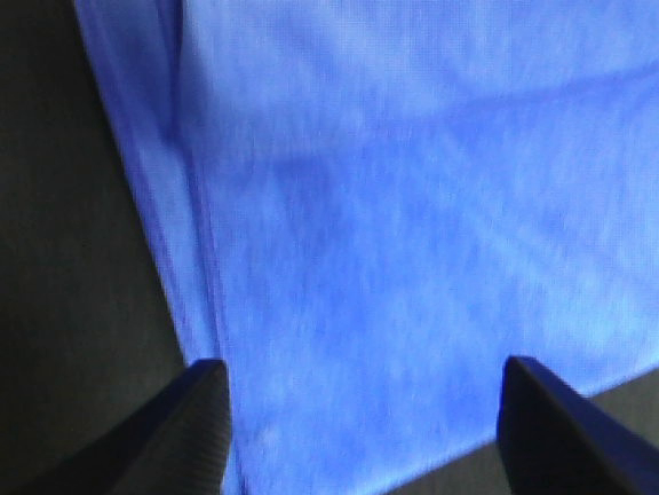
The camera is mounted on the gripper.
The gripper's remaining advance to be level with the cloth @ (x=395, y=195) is 11.3 cm.
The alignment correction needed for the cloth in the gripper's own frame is 1.4 cm to the right and 1.4 cm up.
